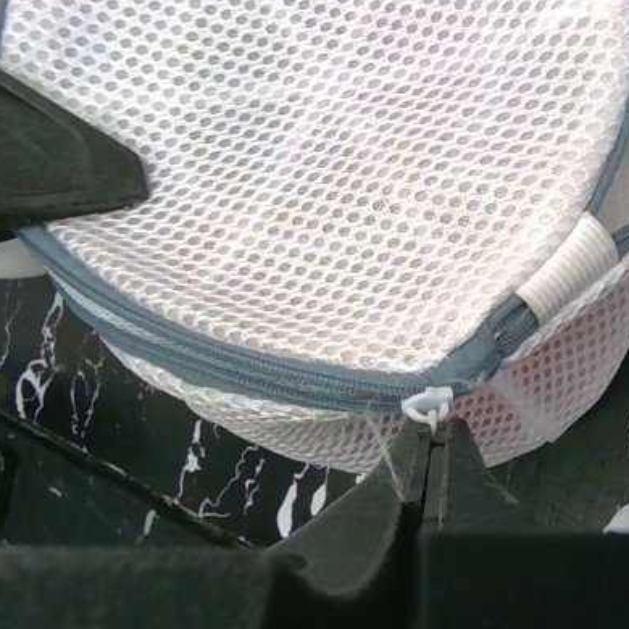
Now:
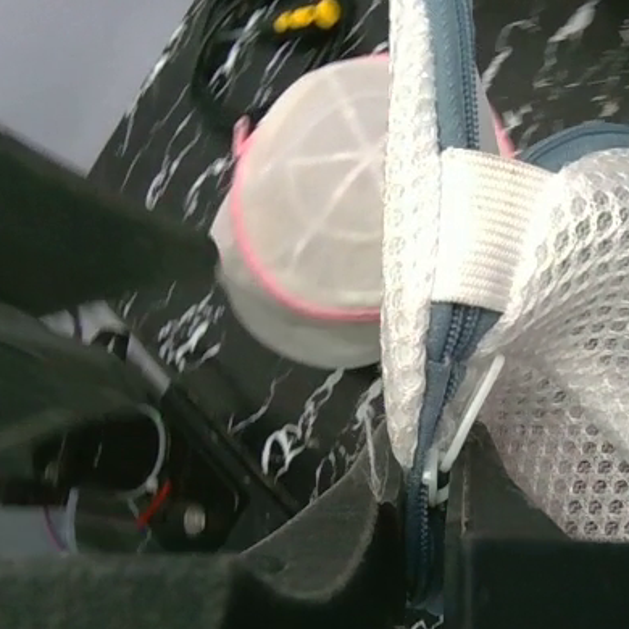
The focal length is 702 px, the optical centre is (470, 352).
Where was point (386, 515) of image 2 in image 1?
on the gripper
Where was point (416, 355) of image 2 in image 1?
moved
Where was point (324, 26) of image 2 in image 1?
out of view
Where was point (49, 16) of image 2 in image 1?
out of view
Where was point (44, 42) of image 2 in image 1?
out of view
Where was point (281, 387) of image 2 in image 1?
[15, 325]
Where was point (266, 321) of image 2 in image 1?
out of view
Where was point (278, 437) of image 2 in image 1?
[26, 377]
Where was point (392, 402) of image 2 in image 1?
moved
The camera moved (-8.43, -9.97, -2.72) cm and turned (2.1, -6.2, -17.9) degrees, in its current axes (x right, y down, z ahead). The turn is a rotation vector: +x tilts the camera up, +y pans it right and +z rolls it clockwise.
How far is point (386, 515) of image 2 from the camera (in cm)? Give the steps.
In image 1: it moves with the camera, so can't triangulate
Depth by eye ≈ 9.2 cm
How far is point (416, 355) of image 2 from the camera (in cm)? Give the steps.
In image 1: it moved, so can't triangulate
Depth by eye ≈ 10.9 cm
